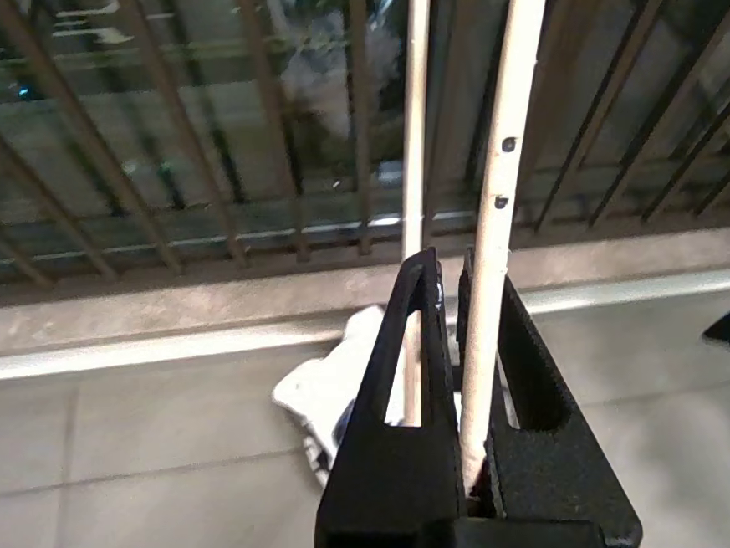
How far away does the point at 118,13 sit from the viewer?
0.644 m

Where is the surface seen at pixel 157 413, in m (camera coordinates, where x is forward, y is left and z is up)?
(1.345, 0.501, -0.339)

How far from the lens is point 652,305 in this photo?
144.0 cm

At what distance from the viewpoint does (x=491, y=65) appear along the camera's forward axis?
78.3cm

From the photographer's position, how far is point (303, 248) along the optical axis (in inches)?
45.00

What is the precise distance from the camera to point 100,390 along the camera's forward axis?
1.367 m

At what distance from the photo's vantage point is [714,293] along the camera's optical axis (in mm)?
1426

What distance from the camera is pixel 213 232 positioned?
42.32 inches

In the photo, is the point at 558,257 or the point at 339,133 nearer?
the point at 339,133

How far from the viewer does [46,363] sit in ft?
4.294

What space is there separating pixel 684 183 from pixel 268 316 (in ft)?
3.001

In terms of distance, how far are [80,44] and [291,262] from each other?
0.580 m

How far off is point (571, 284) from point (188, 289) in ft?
2.765

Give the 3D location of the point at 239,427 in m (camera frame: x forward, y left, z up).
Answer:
(1.331, 0.302, -0.370)

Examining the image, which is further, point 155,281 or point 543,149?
point 155,281

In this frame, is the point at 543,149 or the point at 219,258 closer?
the point at 543,149

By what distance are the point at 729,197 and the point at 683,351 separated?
0.430 metres

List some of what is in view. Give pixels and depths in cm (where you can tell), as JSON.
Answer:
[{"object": "concrete ledge", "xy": [117, 314], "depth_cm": 116.9}, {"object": "hanger", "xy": [506, 147]}]
